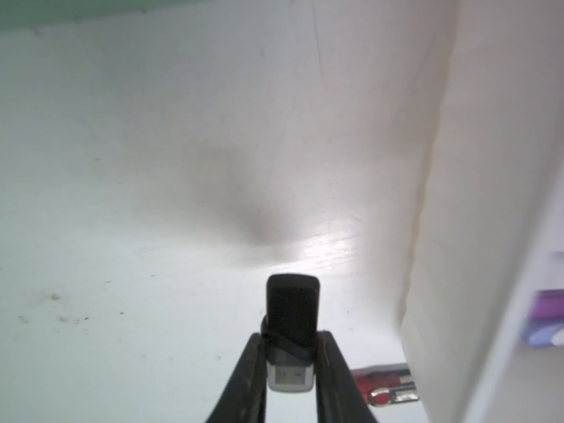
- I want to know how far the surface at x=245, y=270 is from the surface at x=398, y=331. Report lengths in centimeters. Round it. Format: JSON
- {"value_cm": 10}
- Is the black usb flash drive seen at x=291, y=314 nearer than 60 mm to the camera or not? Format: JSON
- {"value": false}
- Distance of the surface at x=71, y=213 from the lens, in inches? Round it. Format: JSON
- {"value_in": 5}
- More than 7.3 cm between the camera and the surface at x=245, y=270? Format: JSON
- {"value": true}
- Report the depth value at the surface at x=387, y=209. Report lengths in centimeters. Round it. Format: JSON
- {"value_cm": 11}
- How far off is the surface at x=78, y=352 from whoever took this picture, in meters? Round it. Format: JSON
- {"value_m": 0.16}
